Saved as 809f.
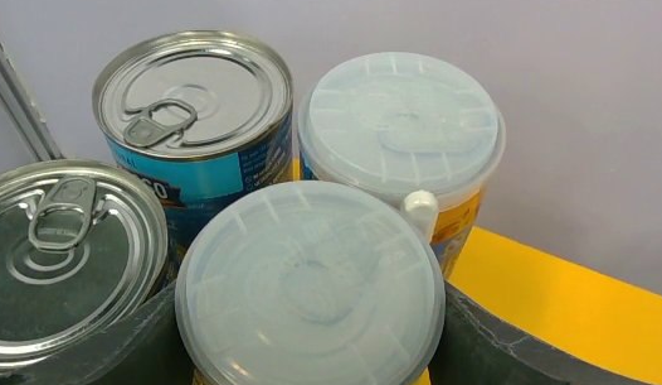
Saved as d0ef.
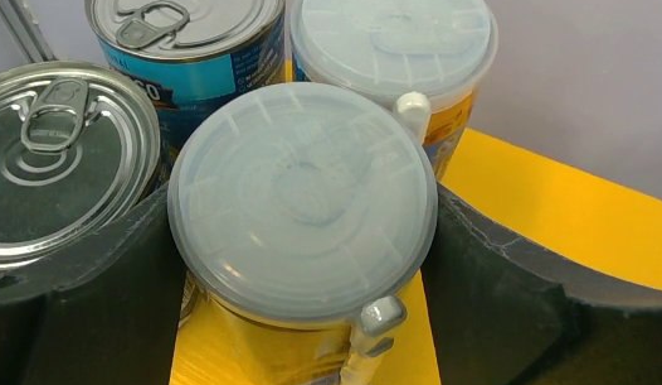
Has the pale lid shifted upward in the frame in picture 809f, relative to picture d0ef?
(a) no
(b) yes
a
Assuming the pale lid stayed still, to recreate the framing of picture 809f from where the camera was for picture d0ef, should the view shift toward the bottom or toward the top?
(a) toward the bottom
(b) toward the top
b
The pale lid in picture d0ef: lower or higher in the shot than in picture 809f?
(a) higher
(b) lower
a
